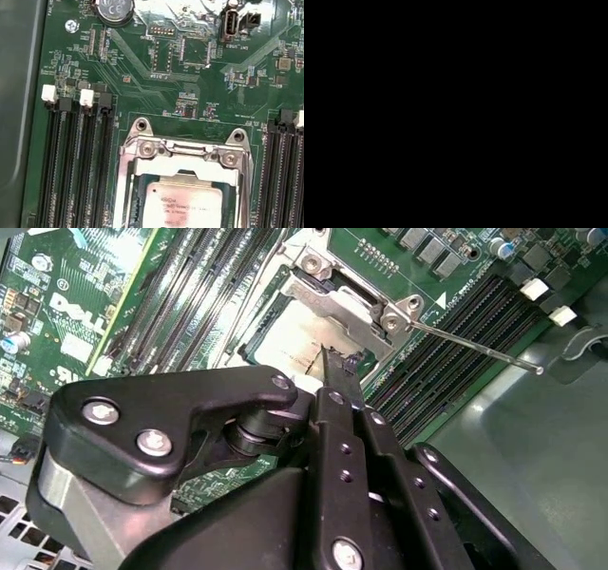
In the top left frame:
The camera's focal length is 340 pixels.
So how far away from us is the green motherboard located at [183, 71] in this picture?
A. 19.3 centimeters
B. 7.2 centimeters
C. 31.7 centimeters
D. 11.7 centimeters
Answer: A.
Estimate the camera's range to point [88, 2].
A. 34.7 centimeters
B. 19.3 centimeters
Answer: B.
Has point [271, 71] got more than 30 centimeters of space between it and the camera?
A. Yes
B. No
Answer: B.
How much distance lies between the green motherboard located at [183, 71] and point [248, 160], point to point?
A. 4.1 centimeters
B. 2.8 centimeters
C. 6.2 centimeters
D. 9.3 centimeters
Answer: C.
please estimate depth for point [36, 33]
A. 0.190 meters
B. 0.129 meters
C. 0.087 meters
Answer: A.
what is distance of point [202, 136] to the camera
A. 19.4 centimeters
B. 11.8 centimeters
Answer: A.
